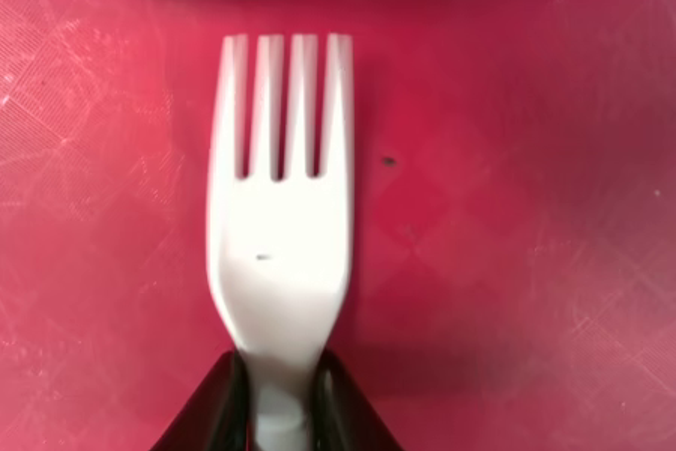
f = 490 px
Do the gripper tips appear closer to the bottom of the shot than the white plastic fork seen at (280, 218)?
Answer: yes
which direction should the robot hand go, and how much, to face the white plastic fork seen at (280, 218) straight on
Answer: right by 0.000m / up by 0.032m
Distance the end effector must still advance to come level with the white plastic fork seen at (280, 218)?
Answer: approx. 0.005m
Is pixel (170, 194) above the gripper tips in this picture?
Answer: yes
